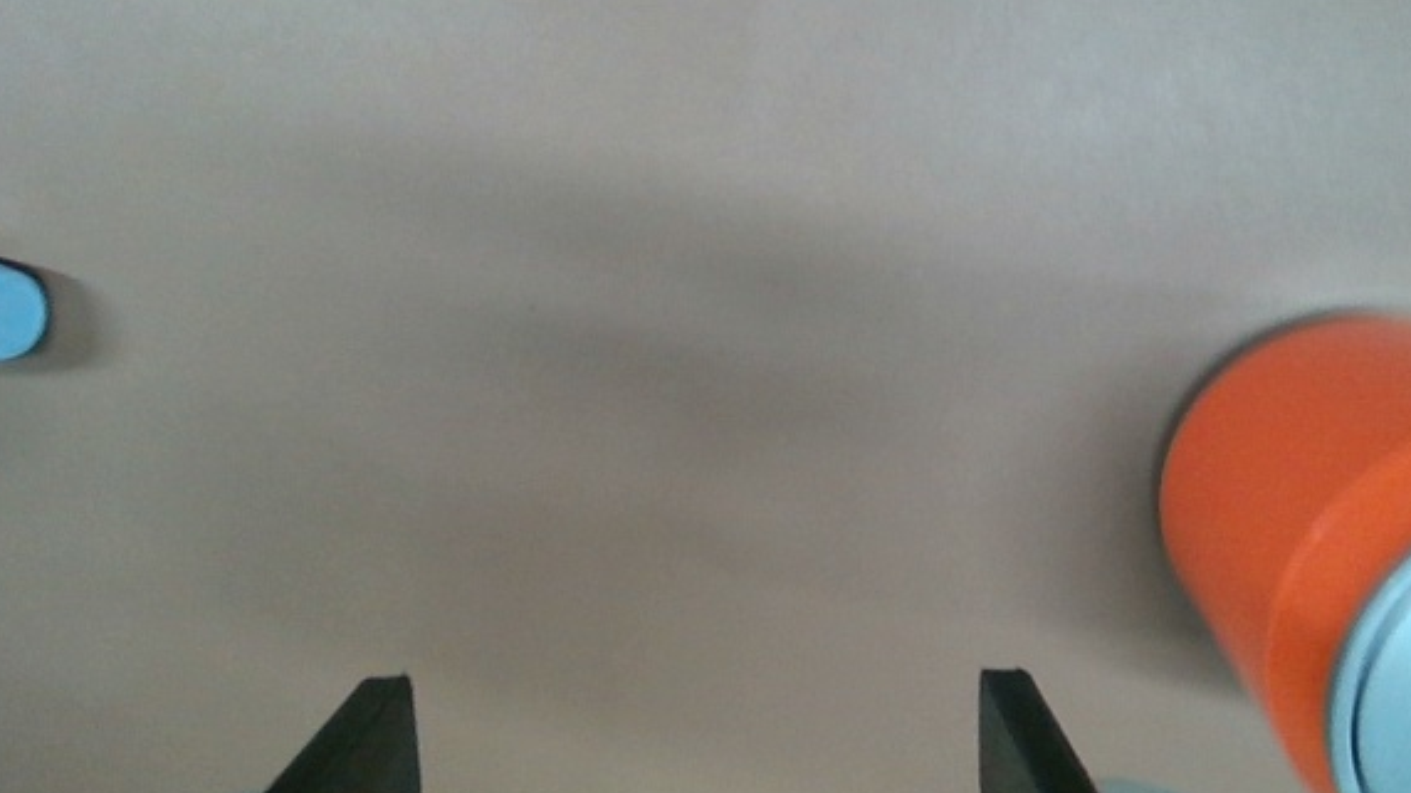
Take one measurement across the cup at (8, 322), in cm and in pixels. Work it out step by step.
Physical size ≈ 6.0 cm
Endpoints: (8, 260), (8, 361)
Size in the image = 361 - 260 = 101 px
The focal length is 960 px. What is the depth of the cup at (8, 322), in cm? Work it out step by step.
Distance = focal length × physical size / size in the image = 960 × 6.0 / 101 = 57.0 cm
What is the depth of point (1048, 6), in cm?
45.6
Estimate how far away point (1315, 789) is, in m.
0.320
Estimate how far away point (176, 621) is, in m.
0.629
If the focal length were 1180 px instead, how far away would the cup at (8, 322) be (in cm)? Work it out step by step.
Distance = focal length × physical size / size in the image = 1180 × 6.0 / 101 = 70.1 cm
